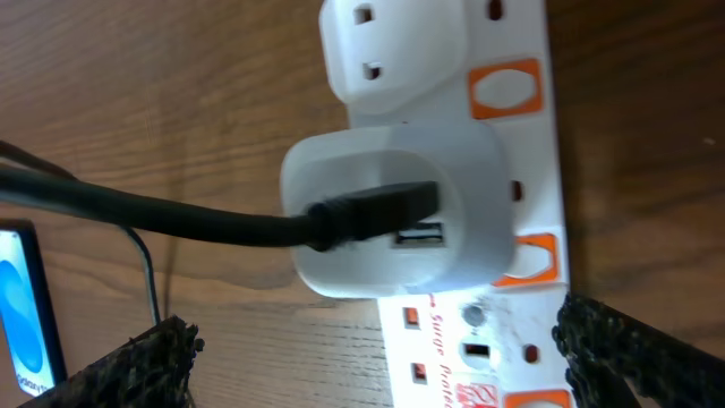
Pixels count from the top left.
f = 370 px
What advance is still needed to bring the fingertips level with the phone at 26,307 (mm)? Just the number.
166
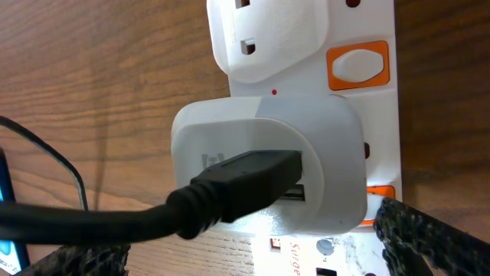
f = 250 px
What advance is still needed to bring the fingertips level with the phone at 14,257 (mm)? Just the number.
134
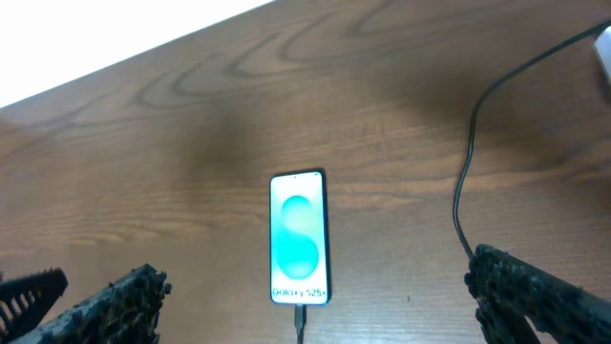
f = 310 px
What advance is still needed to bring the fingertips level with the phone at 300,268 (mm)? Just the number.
217
